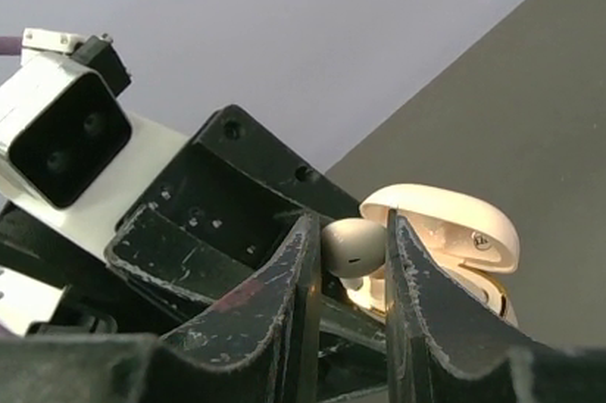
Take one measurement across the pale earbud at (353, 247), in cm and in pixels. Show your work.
Real size ≈ 1.5 cm
Edge pixels: (353, 218), (353, 277)
Apparent size = 277 − 218 = 59 px
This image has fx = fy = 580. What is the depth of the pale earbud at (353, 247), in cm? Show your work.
Depth = focal length × real size / apparent size = 580 × 1.5 / 59 = 14.7 cm
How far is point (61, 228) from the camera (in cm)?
20.8
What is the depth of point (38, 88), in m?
0.186
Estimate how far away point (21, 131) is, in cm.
17.6
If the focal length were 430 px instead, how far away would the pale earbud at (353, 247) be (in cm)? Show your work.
Depth = focal length × real size / apparent size = 430 × 1.5 / 59 = 10.9 cm
